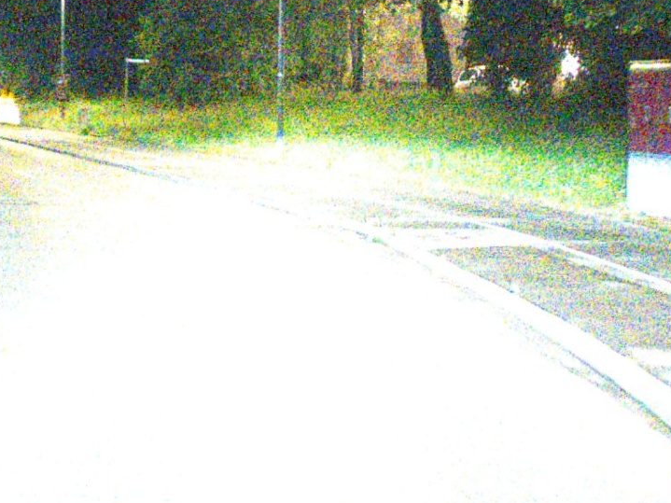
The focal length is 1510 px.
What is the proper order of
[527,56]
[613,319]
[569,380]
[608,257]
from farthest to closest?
1. [527,56]
2. [608,257]
3. [613,319]
4. [569,380]

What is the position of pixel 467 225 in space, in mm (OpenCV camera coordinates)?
(1527, -301, 17662)

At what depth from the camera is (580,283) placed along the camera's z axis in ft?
40.2

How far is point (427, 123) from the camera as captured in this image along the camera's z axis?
30.4 meters

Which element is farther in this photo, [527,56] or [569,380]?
[527,56]

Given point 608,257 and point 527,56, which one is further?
point 527,56

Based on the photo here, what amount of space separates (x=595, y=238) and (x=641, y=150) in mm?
4547

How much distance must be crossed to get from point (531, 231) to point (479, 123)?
12933mm

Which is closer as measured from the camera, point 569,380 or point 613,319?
point 569,380

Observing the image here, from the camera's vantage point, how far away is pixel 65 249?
47.2ft

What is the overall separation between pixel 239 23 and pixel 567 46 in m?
28.5

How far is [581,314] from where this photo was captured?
1054 cm

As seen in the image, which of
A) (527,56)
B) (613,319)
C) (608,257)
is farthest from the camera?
(527,56)

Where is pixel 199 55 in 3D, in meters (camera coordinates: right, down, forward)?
(-6.06, -8.29, 66.28)

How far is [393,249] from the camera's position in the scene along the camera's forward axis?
1580 cm

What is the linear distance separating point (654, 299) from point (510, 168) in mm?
13344

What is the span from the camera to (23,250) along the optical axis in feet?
46.7

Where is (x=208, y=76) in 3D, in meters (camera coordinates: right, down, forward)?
(-5.51, -7.26, 64.95)

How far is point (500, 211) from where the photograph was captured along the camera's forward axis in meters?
19.6

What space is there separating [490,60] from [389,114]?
11.1 feet

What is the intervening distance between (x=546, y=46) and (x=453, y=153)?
13.5 metres

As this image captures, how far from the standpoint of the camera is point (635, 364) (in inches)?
349

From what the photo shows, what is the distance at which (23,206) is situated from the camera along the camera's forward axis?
64.7 ft
